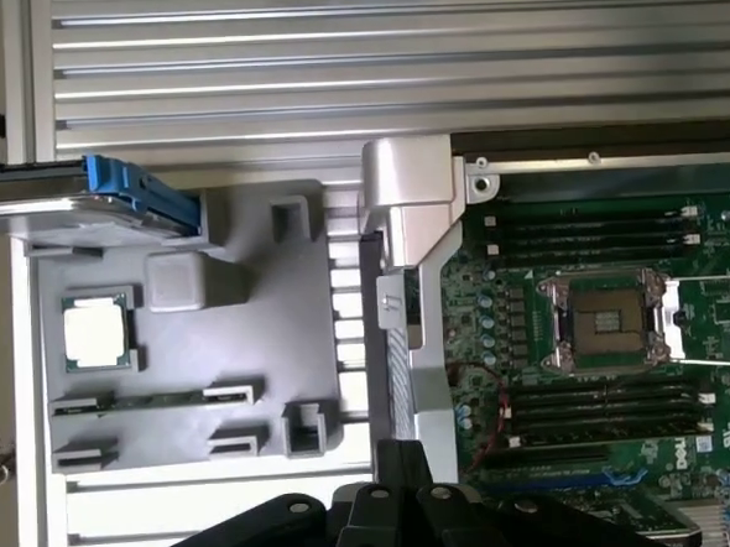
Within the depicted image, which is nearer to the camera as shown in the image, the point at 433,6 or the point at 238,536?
the point at 238,536

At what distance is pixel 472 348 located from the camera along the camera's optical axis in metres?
0.358

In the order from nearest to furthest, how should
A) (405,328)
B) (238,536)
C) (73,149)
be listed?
(238,536) → (405,328) → (73,149)

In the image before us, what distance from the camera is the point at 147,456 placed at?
359 mm

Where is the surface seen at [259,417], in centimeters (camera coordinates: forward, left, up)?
(36.3, 7.9, -10.8)

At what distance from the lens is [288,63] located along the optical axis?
0.380 m

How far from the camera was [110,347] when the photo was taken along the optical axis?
0.348 m

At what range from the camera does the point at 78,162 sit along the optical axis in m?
0.222

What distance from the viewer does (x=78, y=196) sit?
8.66 inches

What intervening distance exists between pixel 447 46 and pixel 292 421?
0.311 metres

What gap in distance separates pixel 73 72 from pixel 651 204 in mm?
459

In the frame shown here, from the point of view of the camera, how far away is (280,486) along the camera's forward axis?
1.210ft

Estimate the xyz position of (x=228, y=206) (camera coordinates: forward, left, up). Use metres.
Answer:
(0.371, 0.104, 0.052)

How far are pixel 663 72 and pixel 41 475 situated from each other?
583mm

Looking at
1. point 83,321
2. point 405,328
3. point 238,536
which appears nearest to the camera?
point 238,536

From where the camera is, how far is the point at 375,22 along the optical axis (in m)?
0.383

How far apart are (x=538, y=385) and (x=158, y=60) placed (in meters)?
0.383

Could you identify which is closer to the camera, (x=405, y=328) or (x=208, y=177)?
(x=405, y=328)

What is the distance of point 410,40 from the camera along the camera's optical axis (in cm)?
38.3

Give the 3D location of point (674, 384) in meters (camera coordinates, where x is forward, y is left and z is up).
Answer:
(0.359, -0.230, -0.082)

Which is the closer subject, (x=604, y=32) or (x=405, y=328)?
(x=405, y=328)

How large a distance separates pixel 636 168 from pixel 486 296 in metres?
0.156

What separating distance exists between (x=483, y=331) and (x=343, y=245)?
0.404ft
